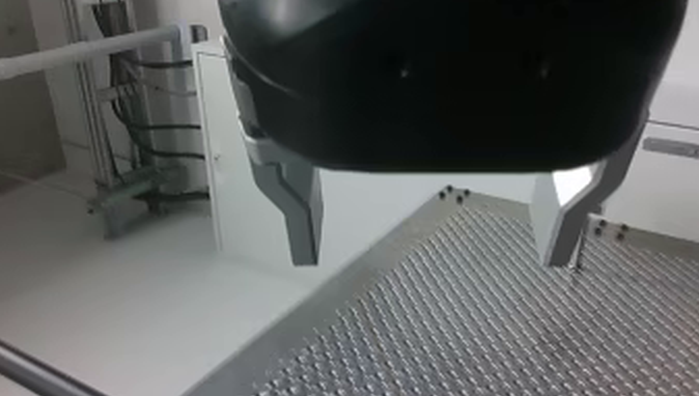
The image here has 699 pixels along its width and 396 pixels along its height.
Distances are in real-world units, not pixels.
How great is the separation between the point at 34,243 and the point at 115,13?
84.9 centimetres

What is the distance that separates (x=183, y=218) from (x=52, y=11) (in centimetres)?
95.5

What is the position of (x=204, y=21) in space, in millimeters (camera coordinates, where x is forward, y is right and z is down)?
(2164, -483, -588)

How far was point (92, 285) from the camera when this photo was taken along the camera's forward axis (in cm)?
202.7

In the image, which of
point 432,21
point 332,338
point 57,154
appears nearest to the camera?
point 432,21

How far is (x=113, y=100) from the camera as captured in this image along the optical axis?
7.479 ft

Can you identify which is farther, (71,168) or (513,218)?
(71,168)

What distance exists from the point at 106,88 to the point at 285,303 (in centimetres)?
101.9

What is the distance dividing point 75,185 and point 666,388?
2.593 m

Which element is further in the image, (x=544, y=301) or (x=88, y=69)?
(x=88, y=69)

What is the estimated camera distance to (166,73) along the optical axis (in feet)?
7.512

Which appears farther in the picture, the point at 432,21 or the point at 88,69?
the point at 88,69

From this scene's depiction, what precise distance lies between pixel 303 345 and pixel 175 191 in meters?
1.944

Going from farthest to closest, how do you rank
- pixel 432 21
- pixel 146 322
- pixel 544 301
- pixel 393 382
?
pixel 146 322 > pixel 544 301 > pixel 393 382 > pixel 432 21

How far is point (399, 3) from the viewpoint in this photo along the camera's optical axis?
75 millimetres

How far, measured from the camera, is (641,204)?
1311 millimetres

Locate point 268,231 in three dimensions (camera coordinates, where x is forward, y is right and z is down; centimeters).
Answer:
(195.9, -24.9, 10.3)

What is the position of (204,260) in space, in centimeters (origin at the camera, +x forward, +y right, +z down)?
(215.0, -48.8, 21.1)

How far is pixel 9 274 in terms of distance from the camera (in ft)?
6.897

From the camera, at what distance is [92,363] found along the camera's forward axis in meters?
1.682

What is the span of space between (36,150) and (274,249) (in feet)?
4.506

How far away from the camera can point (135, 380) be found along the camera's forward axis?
1.615 m

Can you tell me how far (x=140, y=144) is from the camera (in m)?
2.374
